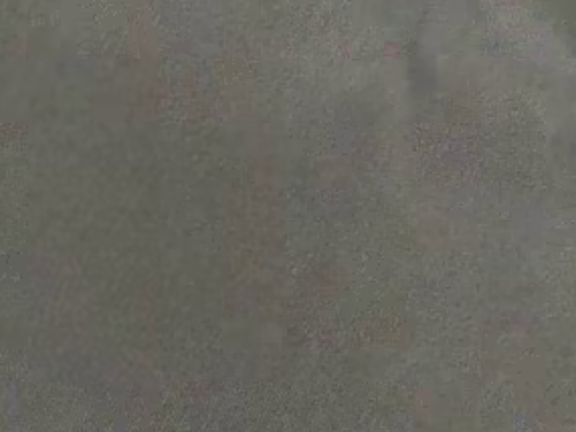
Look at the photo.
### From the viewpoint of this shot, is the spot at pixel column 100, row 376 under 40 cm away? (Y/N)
Y

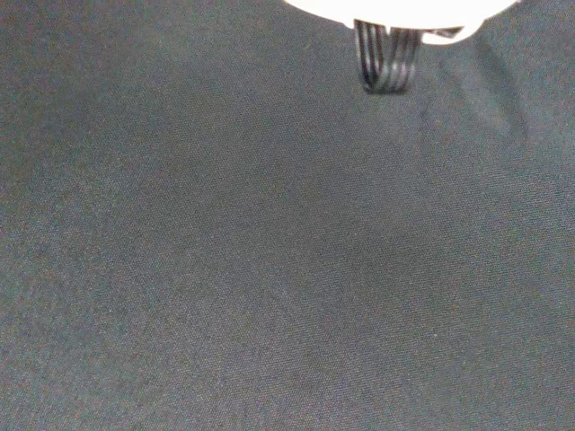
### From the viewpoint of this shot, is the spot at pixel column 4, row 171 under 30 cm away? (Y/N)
Y

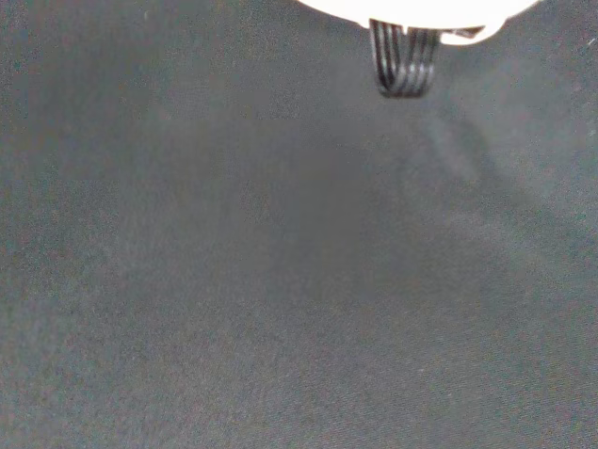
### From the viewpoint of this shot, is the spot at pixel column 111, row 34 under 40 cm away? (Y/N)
Y

